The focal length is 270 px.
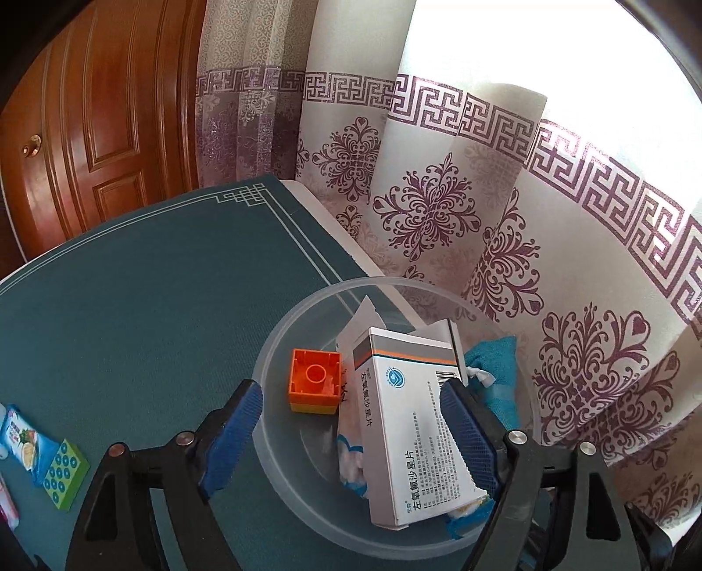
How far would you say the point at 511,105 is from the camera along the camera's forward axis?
179 mm

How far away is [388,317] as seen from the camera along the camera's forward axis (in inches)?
10.13

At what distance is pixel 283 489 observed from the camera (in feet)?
0.395

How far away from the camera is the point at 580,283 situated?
14.9 cm

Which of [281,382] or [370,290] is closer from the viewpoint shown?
[281,382]

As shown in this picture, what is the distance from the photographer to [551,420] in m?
0.161

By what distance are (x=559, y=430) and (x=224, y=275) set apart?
1.133 ft

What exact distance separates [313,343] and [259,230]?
7.22 inches

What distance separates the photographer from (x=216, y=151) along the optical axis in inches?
15.10

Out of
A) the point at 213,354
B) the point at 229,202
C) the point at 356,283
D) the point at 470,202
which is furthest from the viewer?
the point at 229,202

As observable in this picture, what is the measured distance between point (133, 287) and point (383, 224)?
0.291m

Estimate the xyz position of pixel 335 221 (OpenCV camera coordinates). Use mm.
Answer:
(-25, -123, 365)

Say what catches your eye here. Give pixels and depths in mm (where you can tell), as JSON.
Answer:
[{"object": "clear plastic bowl", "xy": [281, 474]}, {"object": "teal cloth pouch", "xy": [496, 374], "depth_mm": 186}, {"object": "teal table", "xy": [153, 307], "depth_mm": 215}, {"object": "orange brick", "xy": [314, 387], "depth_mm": 158}, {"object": "red packet", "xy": [6, 504]}, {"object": "white medicine box", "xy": [407, 421], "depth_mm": 119}]

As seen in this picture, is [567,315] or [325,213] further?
[325,213]

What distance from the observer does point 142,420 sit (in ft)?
0.486

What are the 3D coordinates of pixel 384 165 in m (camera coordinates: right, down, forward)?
(0.031, -0.143, 0.242)

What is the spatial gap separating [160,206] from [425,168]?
390 millimetres

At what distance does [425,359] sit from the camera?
0.487ft
